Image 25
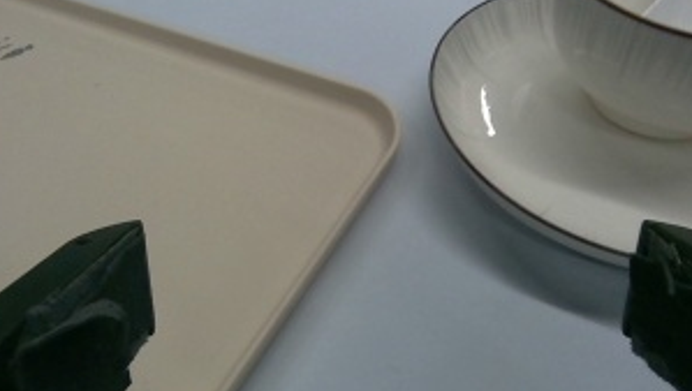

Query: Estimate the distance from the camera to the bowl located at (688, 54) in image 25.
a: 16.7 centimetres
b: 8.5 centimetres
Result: a
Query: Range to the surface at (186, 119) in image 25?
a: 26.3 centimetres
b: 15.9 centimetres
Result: a
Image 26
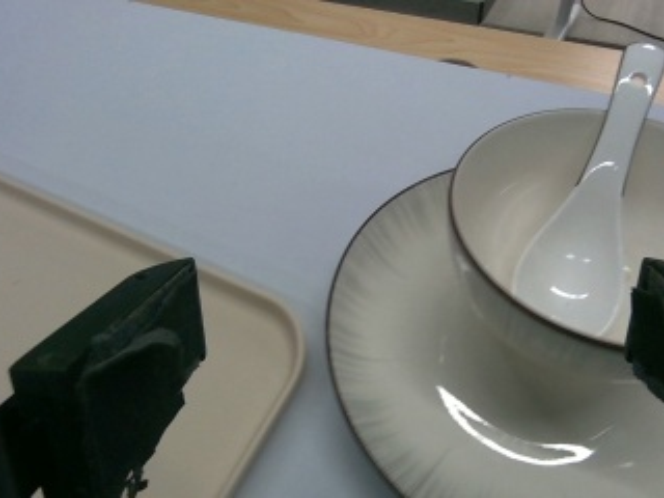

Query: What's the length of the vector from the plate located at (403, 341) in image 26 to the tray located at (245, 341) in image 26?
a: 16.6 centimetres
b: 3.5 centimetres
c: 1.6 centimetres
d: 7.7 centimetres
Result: d
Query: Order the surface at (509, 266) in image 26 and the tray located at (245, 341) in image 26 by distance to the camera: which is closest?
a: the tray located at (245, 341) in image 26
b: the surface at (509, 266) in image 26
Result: b
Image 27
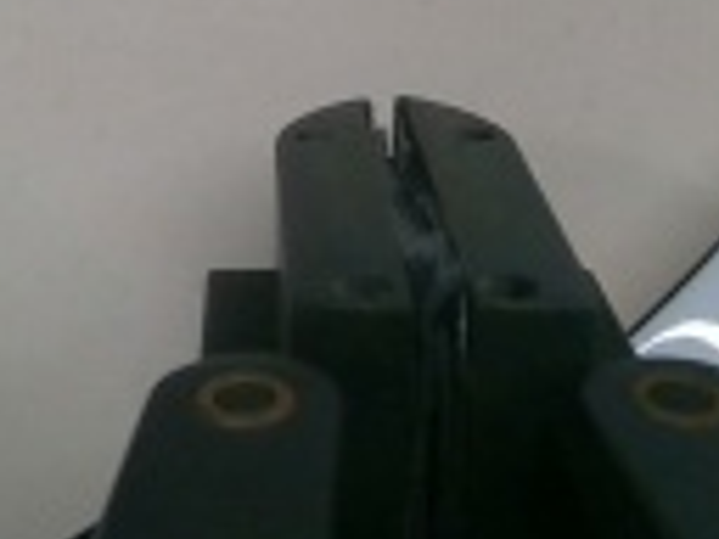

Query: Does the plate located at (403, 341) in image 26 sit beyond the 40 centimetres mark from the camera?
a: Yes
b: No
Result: b
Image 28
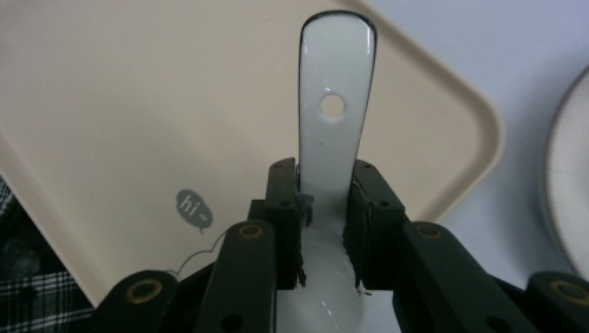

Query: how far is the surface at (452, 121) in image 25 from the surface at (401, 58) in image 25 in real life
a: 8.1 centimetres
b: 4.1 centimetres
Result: a
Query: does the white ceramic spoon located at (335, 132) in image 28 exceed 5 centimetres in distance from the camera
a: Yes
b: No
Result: a
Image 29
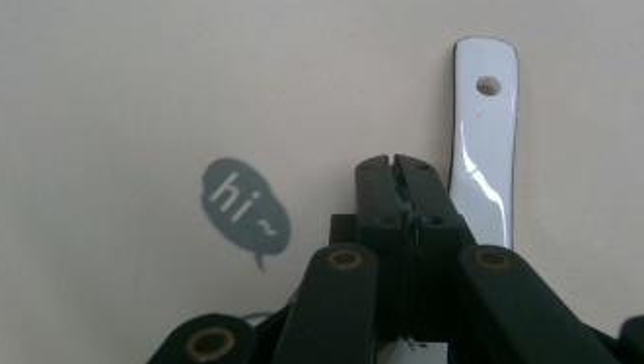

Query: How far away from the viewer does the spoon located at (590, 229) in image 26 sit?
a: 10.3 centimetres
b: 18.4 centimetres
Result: b
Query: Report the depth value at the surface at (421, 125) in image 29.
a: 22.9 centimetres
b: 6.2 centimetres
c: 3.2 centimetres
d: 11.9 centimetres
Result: d
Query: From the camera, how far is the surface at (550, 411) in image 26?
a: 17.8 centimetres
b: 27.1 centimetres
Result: a
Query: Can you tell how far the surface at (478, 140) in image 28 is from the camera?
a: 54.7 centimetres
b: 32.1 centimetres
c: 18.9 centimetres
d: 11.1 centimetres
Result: c
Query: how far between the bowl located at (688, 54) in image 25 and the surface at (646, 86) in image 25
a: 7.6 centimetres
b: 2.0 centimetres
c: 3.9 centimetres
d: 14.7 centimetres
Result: b
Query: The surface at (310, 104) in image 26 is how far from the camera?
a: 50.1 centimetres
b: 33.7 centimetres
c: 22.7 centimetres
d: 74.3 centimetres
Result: b
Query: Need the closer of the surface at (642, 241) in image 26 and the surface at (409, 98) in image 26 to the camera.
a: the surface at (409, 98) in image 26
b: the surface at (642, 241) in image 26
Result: b
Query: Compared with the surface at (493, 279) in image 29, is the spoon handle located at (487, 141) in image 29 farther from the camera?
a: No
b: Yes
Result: b
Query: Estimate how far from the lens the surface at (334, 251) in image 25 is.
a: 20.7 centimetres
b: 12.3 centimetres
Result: a
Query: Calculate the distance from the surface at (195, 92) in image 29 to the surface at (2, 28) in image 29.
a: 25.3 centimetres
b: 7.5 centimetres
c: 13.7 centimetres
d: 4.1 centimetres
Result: b
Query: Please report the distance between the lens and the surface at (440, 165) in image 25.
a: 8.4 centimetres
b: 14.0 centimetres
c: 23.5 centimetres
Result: c
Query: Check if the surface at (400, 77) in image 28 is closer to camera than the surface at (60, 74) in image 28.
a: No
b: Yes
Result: b
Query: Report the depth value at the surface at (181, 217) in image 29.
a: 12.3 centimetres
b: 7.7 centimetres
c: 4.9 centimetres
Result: a
